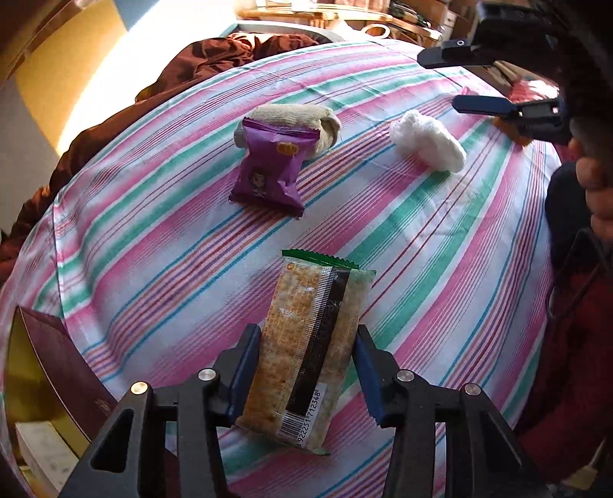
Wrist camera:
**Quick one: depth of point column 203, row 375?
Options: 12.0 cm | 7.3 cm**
7.3 cm

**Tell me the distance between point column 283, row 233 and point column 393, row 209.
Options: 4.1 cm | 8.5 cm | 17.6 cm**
8.5 cm

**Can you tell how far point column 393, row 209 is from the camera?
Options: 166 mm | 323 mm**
166 mm

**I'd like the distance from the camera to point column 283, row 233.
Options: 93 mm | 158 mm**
158 mm

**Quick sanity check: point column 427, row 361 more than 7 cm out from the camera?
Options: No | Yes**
Yes

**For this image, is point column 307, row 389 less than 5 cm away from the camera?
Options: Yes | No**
No

